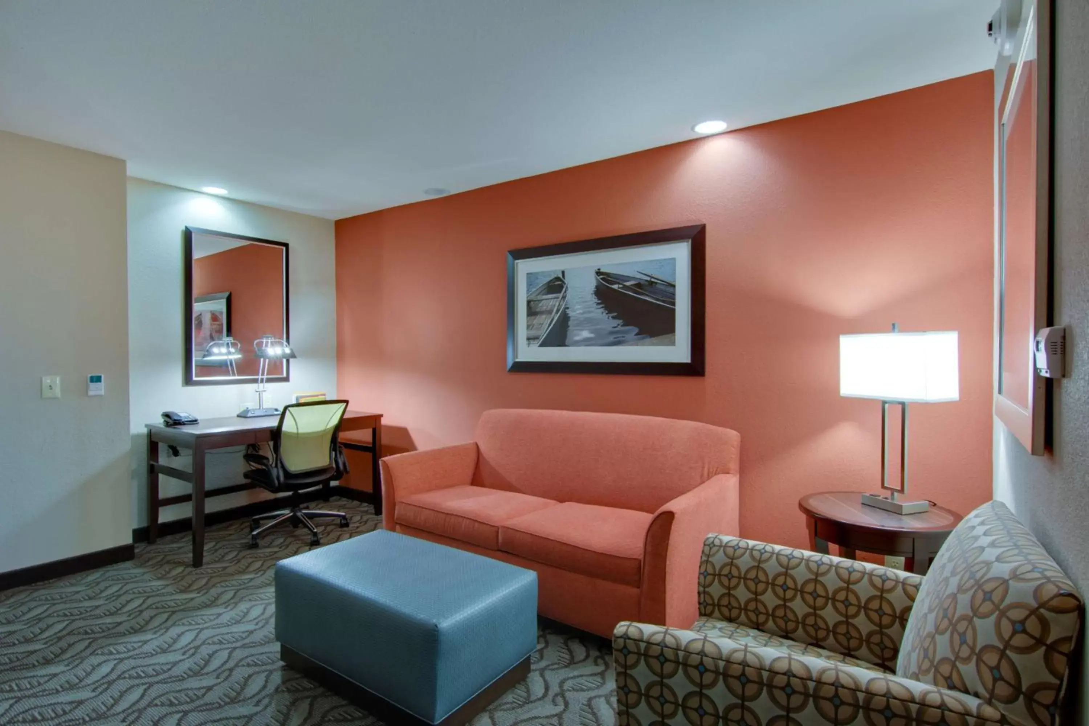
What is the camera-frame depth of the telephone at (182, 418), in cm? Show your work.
Opposite edges: (162, 418), (198, 418)
Actual span across the line of sight: about 22.6 cm
Span in pixels = 198 - 162 = 36 px
Focal length: about 560 px
Distance = focal length * actual span / span in pixels = 560 * 22.6 / 36 = 351.6 cm
